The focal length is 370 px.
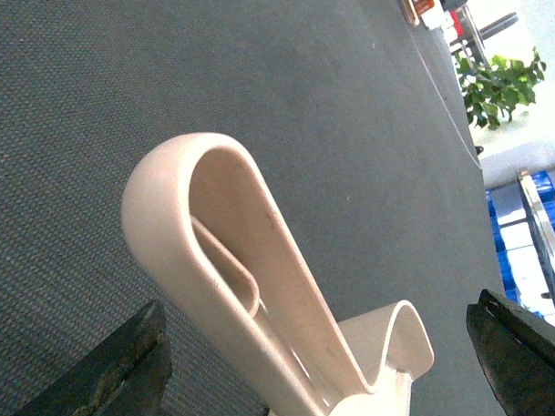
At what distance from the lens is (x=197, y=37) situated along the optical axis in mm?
233

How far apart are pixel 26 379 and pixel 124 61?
142 mm

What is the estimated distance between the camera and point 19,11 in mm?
148

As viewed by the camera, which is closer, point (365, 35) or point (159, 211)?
point (159, 211)

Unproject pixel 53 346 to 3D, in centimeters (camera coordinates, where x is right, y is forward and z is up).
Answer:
(-7.2, 11.7, -4.5)

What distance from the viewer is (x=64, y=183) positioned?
138 millimetres

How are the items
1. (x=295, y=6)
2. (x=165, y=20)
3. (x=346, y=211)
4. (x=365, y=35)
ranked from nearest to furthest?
(x=165, y=20) → (x=346, y=211) → (x=295, y=6) → (x=365, y=35)

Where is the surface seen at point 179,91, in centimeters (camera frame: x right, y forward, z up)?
(-5.4, 20.3, 6.4)

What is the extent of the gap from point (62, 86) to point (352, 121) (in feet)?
1.04

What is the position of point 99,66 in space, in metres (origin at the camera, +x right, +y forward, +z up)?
(-0.081, 0.168, 0.064)

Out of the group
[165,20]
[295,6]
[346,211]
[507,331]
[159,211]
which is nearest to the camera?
[159,211]

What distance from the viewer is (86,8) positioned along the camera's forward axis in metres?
0.17

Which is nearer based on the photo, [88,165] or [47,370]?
[47,370]

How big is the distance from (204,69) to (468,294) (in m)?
0.54

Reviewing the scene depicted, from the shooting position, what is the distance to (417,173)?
1.857ft

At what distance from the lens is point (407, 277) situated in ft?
1.26

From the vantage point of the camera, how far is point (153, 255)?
0.07 metres

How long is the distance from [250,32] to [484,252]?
73.3 centimetres

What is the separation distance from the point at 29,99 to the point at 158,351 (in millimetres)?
109

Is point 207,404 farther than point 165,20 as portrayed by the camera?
No

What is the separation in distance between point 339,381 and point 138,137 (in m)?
0.13

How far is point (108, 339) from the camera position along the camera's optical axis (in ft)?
0.29

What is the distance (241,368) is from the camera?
82 mm
